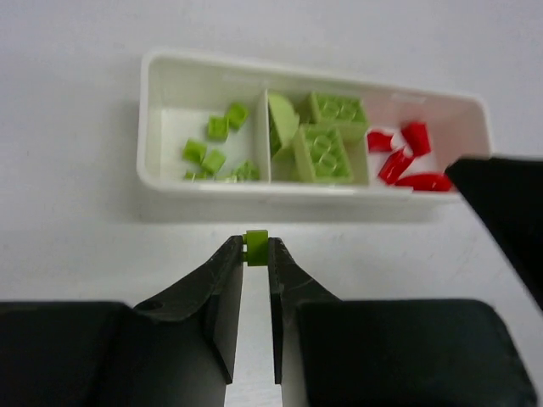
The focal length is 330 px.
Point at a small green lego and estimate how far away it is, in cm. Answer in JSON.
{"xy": [256, 244], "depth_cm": 14.6}
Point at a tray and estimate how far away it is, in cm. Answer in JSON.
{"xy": [162, 181], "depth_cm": 20.6}
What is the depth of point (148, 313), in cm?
6.7
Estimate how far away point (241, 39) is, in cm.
31.1
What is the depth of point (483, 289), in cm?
33.7
